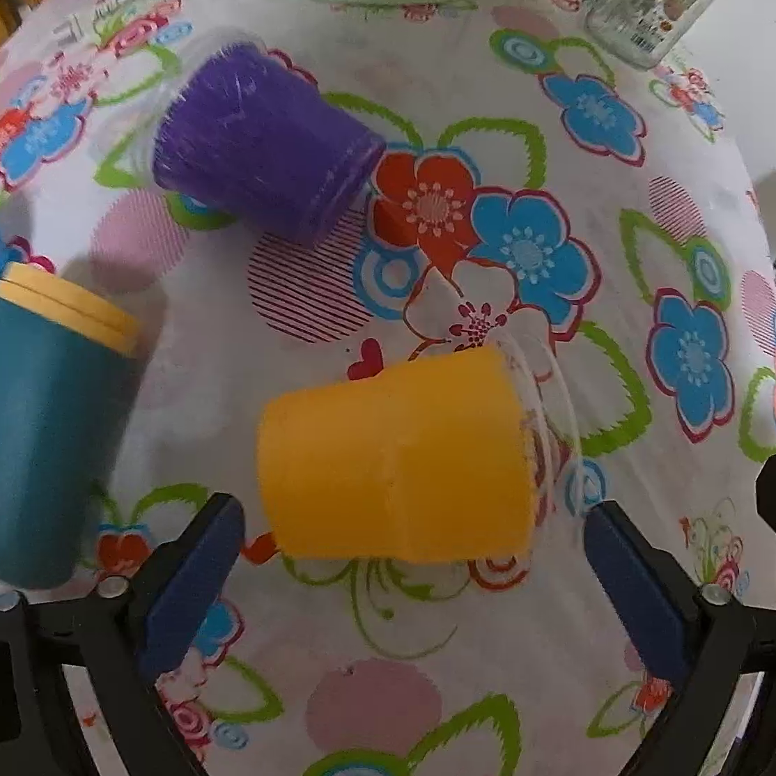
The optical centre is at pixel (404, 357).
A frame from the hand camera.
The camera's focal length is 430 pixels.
[request] What is the 3D position of the tan lid relative to the camera, given as x, y, z in cm with axes x forward, y right, z up?
[reply] (10.1, -10.8, 2.2)
